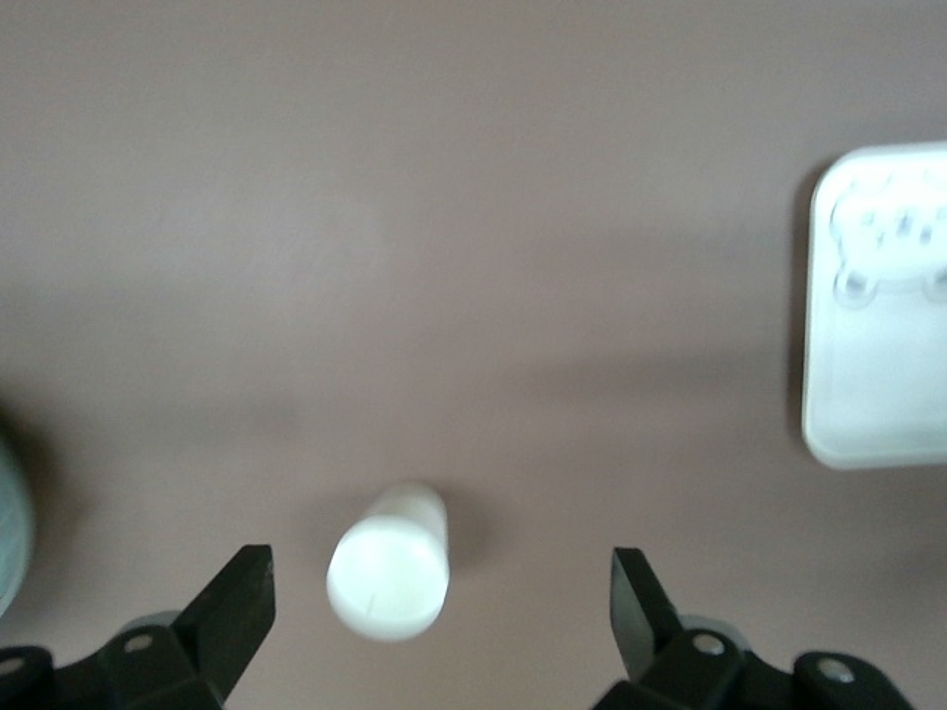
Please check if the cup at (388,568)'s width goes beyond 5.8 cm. yes
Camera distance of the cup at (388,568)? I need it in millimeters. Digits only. 374
